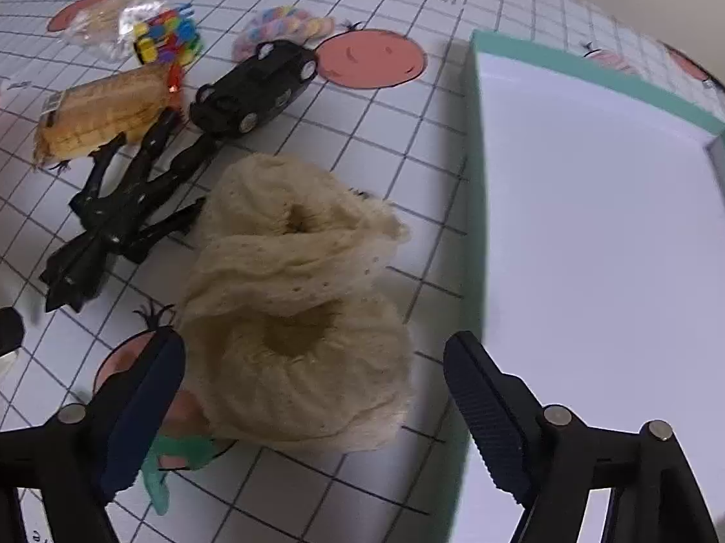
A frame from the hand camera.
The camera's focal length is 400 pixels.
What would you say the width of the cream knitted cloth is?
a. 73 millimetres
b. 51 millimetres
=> a
